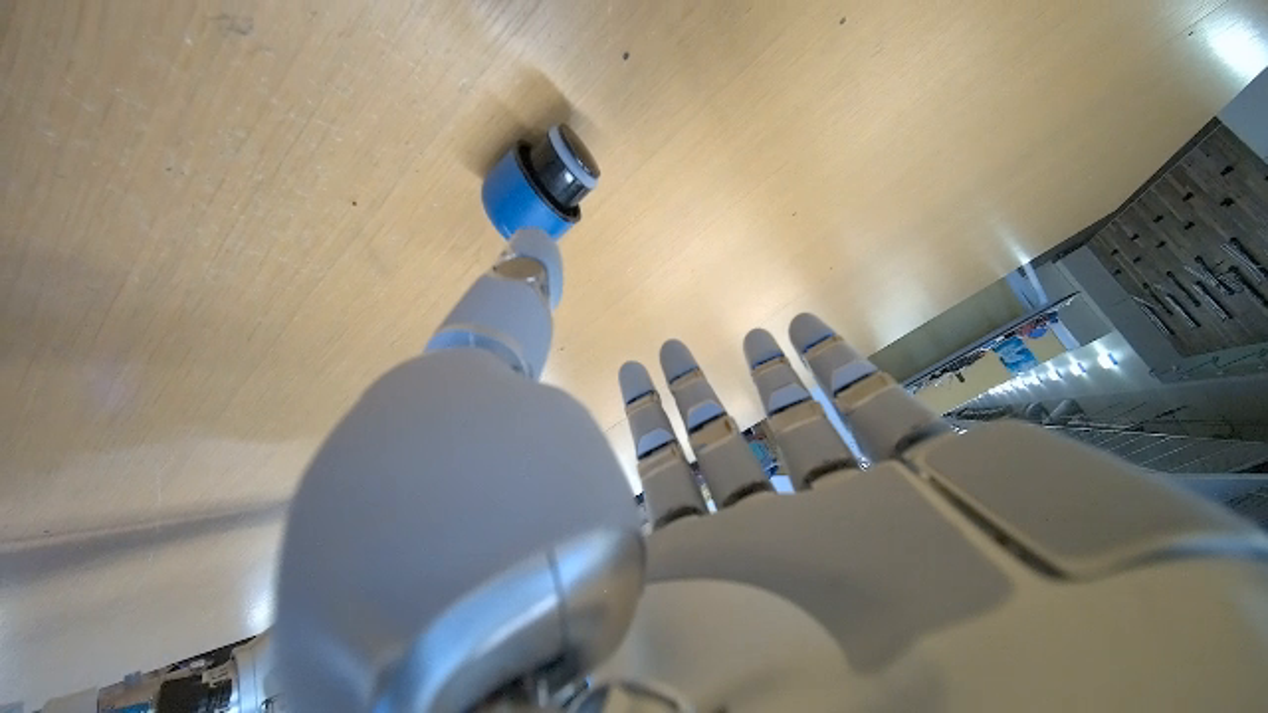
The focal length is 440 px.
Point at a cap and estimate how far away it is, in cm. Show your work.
Pixel: (529, 183)
Edge pixels: (494, 221), (544, 186)
Apparent size = sqrt((544 - 494)^2 + (221 - 186)^2) = 61 px
Actual size: about 3.0 cm
Distance from the camera = focal length * actual size / apparent size = 440 * 3.0 / 61 = 21.6 cm
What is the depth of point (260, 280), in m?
0.221
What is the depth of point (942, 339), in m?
5.012
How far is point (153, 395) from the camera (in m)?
0.252
